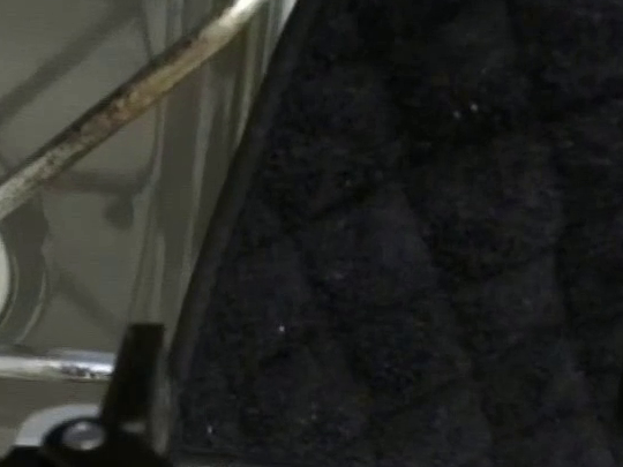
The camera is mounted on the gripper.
what is distance of the spot at pixel x=178, y=413 to the camera
[A] 21.5 centimetres
[B] 34.2 centimetres
[C] 8.4 centimetres
[D] 13.5 centimetres
[A]
Distance of the spot at pixel x=591, y=337 from the lens?
[A] 15.9 centimetres
[B] 25.0 centimetres
[B]
Are the camera and the spot at pixel x=510, y=105 separated by more than 50 centimetres?
[A] No
[B] Yes
[A]
Is the spot at pixel x=477, y=196 or the spot at pixel x=142, y=361 the nearer one?
[A] the spot at pixel x=477, y=196
[B] the spot at pixel x=142, y=361
[B]
Does the spot at pixel x=269, y=288 sit beyond the 15 centimetres mark from the camera?
[A] No
[B] Yes
[B]
What depth would a depth sensor at the camera report for the spot at pixel x=290, y=63?
[A] 32.7 centimetres
[B] 11.7 centimetres
[C] 54.5 centimetres
[D] 19.6 centimetres
[D]
Find the real distance, not the image one, between the spot at pixel x=591, y=337 and the spot at pixel x=269, y=288.
[A] 9.8 centimetres
[B] 6.1 centimetres
[A]
Now find how far the spot at pixel x=510, y=105 is from the spot at pixel x=142, y=361.
[A] 7.9 centimetres
[B] 11.8 centimetres
[B]
